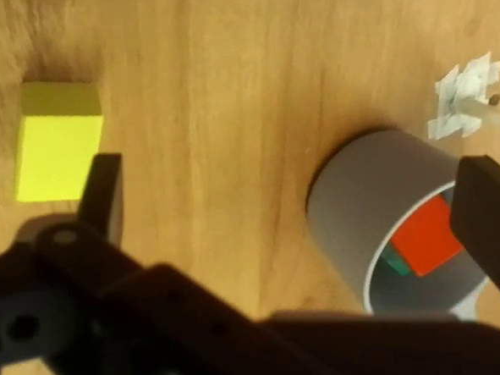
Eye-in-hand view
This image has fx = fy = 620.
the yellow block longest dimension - 4.2 cm.
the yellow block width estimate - 2.7 cm.
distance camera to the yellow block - 21.4 cm.
